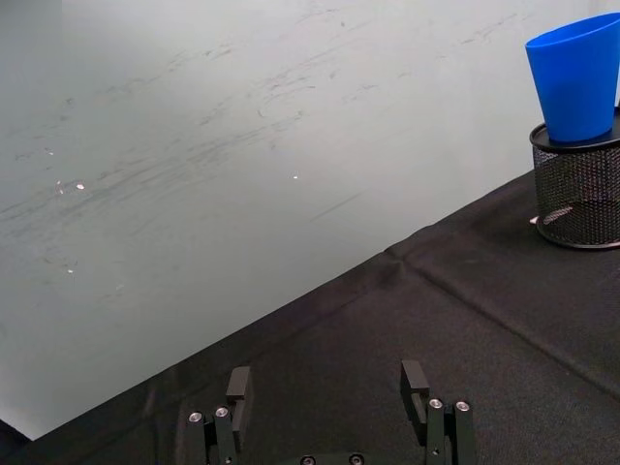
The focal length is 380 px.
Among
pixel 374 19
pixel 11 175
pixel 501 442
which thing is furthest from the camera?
pixel 374 19

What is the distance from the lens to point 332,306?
39.2cm

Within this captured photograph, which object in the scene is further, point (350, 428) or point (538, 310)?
point (538, 310)

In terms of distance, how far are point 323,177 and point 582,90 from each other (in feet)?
1.555

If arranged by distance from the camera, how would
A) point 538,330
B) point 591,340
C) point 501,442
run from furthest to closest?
point 538,330, point 591,340, point 501,442

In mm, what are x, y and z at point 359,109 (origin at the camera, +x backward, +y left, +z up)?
(-704, -89, 216)

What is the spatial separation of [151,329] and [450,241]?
551mm

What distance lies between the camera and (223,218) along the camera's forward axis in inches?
26.61

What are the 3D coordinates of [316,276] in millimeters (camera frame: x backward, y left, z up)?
(-781, -10, -101)

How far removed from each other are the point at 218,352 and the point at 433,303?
22.2 cm

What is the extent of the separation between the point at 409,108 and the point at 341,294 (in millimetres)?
476

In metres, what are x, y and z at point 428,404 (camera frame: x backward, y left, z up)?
(-0.144, -0.044, -0.067)

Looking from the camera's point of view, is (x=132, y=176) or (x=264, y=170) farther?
(x=264, y=170)

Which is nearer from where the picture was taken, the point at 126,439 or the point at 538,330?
the point at 538,330

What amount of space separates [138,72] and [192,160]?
0.494ft

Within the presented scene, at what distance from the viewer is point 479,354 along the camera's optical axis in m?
0.277

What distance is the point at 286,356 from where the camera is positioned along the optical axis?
0.351 m

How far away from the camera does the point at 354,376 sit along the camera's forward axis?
0.993 feet

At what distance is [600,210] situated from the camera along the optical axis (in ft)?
1.001

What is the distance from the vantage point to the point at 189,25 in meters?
0.572

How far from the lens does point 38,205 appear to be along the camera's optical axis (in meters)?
0.572

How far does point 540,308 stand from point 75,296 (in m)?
0.663

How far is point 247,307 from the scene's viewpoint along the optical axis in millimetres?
746
